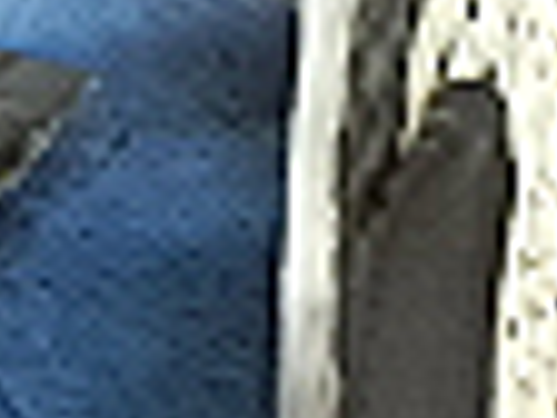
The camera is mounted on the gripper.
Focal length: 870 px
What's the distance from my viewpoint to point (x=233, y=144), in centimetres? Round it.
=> That's 20 cm.
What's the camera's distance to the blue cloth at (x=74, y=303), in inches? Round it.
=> 8 in, roughly.
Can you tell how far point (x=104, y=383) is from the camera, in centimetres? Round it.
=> I'd estimate 20 cm.
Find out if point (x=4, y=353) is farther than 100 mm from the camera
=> yes
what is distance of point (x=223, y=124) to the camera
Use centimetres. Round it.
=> I'd estimate 20 cm.
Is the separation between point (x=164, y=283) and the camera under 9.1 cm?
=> no
